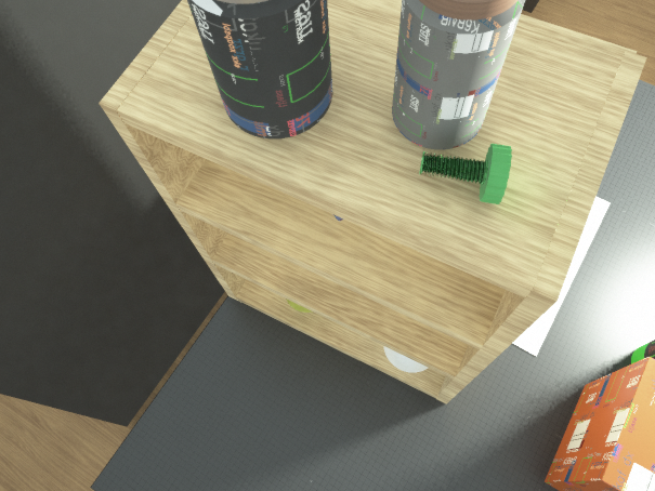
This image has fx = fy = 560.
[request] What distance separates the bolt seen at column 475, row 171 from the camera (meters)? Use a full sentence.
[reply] The estimated depth of the bolt seen at column 475, row 171 from the camera is 0.359 m.
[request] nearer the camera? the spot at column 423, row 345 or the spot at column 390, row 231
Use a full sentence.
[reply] From the camera's viewpoint, the closer of the spot at column 423, row 345 and the spot at column 390, row 231 is the spot at column 390, row 231.
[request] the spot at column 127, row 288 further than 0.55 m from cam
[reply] yes
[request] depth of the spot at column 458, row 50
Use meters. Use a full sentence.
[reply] The picture puts the spot at column 458, row 50 at a depth of 0.298 m.
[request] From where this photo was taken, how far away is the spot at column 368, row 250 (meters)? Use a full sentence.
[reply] Looking through the camera, the spot at column 368, row 250 is about 0.528 m away.
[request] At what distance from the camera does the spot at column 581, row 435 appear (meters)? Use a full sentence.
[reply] The camera depth at the spot at column 581, row 435 is 0.682 m.
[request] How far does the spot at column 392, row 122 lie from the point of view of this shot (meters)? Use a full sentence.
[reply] The spot at column 392, row 122 has a depth from the camera of 0.405 m.
